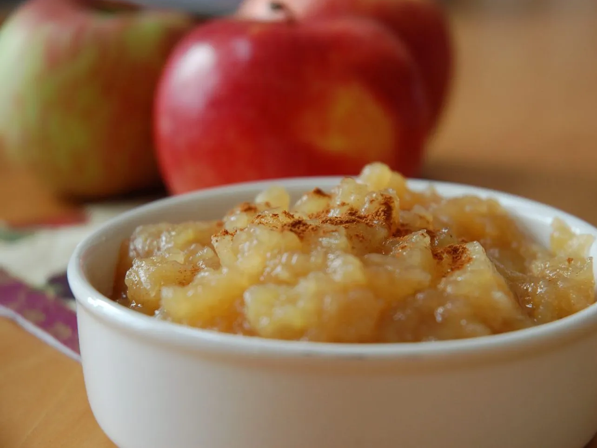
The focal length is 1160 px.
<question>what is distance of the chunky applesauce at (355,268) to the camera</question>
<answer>23 centimetres</answer>
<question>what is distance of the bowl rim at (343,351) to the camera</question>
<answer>21 centimetres</answer>
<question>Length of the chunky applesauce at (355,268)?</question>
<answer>10 centimetres</answer>
